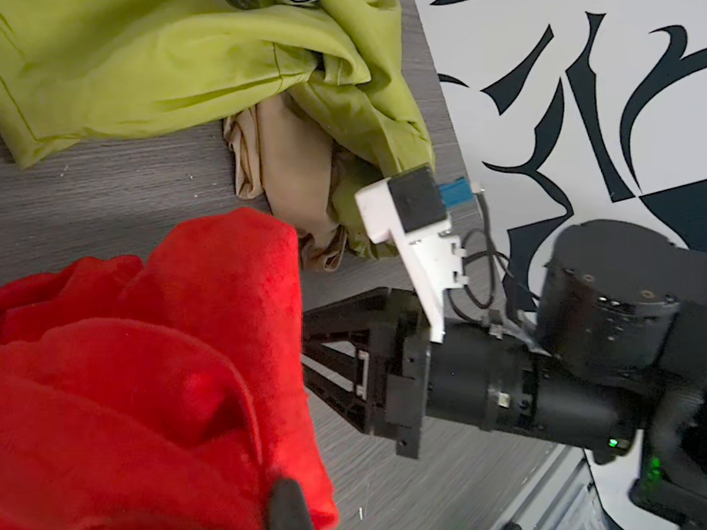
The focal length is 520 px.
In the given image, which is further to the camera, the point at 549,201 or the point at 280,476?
the point at 549,201

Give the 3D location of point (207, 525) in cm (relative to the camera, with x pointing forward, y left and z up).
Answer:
(8.4, 2.4, -3.9)

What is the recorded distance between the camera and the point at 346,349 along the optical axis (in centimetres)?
41.1

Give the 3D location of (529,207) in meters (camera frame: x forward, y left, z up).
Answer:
(0.757, -0.230, 0.077)

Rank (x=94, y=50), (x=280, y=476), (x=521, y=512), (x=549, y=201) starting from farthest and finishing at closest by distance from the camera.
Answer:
(x=549, y=201)
(x=521, y=512)
(x=94, y=50)
(x=280, y=476)

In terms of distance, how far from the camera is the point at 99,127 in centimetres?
28.3

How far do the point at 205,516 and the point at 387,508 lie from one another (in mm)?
429

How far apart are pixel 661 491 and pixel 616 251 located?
10.5 cm

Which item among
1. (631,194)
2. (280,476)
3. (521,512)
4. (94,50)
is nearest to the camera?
(280,476)

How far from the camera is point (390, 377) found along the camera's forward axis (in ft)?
0.94

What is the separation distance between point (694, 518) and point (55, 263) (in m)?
0.35

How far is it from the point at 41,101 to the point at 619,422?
1.146 feet

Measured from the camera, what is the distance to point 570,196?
28.55 inches

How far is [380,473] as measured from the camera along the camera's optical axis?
0.48 m

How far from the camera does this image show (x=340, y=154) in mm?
452

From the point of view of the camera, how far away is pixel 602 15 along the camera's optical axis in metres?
0.66

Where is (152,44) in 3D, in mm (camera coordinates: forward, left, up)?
(284, 121, 125)

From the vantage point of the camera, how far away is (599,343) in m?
0.27

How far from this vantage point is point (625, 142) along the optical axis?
0.68m

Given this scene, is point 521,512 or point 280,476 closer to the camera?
point 280,476

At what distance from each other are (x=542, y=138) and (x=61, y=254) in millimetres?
625

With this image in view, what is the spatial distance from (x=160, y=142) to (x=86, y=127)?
87 mm

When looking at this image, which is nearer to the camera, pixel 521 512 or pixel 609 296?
pixel 609 296
